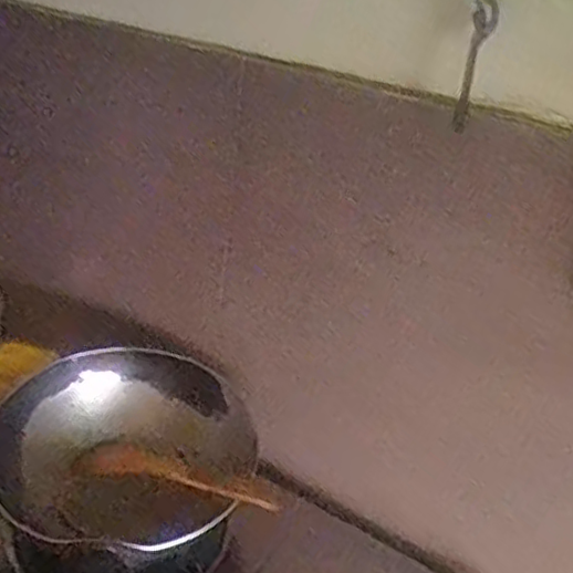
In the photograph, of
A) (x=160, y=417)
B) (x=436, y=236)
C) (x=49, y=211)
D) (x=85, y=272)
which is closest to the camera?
(x=436, y=236)

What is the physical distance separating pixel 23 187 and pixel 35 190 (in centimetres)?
2.3

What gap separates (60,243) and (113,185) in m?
0.122

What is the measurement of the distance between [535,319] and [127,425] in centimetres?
48.8

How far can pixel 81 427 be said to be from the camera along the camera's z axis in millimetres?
856

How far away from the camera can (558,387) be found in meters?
0.781

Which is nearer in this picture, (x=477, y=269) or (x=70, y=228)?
(x=477, y=269)

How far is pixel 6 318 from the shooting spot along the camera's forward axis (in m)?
1.119

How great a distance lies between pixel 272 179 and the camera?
79.3 cm

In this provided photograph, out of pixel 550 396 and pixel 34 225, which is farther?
pixel 34 225

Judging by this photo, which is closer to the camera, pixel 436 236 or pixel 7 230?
pixel 436 236

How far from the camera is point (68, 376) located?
86.0 centimetres

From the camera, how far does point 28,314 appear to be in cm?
114.1

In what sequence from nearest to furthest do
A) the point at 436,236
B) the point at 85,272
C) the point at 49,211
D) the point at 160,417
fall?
the point at 436,236 < the point at 160,417 < the point at 49,211 < the point at 85,272

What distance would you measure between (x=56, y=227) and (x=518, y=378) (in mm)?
689

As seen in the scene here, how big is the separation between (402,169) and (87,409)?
471 mm

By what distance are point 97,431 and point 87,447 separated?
0.068ft

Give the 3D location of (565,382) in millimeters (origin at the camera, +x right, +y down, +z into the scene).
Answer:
(299, 102, 775)

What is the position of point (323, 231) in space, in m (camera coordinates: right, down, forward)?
(0.043, -0.064, 0.819)

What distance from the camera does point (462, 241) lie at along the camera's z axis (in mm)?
768

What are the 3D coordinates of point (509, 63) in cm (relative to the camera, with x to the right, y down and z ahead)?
(18.0, -18.0, 56.9)

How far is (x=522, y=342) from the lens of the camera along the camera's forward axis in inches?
31.21

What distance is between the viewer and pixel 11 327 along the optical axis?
113.4 cm
